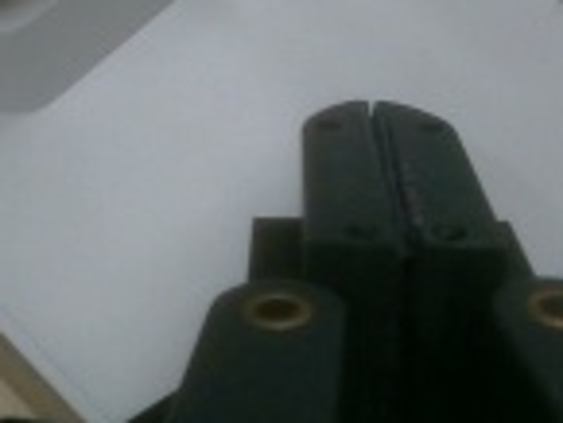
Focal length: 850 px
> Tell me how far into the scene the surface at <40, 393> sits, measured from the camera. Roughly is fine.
approx. 0.12 m
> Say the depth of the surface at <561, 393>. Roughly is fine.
approx. 0.06 m
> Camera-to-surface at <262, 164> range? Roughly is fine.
approx. 0.12 m
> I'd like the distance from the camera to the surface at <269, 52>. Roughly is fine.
approx. 0.13 m
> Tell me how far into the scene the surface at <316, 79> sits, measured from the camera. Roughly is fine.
approx. 0.13 m
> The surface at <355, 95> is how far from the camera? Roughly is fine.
approx. 0.12 m
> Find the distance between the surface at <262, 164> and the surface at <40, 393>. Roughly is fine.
approx. 0.04 m
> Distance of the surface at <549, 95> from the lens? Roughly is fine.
approx. 0.12 m
